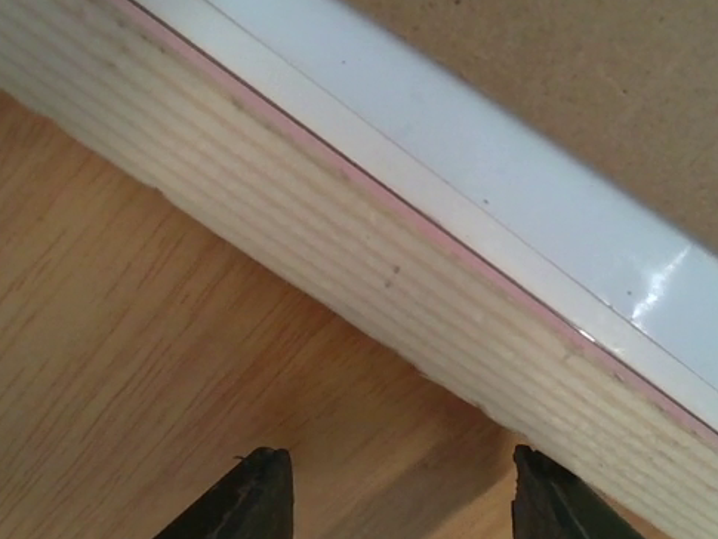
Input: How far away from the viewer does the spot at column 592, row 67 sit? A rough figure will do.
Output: Approx. 3in
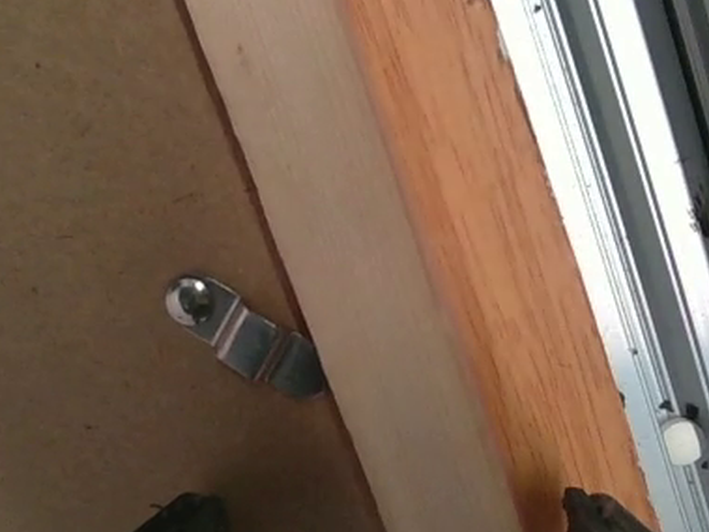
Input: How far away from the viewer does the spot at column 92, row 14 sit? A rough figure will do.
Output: Approx. 3in
